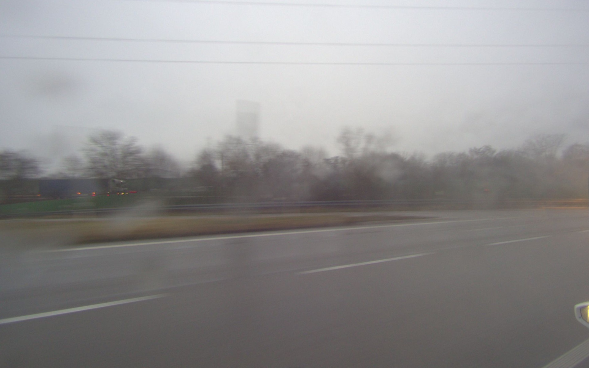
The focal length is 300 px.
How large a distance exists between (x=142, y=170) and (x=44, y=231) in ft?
71.9

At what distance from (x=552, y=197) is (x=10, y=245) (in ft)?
114

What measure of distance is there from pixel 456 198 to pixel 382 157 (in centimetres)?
1678

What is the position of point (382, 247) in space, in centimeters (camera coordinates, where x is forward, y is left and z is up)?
(731, -207, -144)

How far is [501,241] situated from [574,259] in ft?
7.09

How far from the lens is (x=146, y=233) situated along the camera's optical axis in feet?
27.9

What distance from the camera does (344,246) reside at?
761 cm

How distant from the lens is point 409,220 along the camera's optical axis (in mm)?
12736

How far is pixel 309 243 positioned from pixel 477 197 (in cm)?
2119

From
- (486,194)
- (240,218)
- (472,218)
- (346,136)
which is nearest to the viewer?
(240,218)

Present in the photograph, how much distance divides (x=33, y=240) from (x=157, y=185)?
2448 cm

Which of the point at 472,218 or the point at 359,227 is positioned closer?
the point at 359,227

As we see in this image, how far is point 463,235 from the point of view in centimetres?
925

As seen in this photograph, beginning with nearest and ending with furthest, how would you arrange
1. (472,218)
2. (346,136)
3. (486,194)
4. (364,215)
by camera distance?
(364,215) < (472,218) < (486,194) < (346,136)

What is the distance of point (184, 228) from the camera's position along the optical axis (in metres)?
9.28

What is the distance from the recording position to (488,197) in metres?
24.0

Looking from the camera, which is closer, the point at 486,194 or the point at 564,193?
the point at 486,194

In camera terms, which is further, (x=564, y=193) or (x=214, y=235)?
(x=564, y=193)

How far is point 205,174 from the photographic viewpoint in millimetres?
26390

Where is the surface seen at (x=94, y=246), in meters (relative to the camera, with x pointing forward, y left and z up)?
(7.32, 4.89, -1.39)

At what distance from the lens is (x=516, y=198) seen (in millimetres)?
24780

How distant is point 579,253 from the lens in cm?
685

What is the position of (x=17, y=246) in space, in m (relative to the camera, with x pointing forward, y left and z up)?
(6.98, 6.46, -1.33)
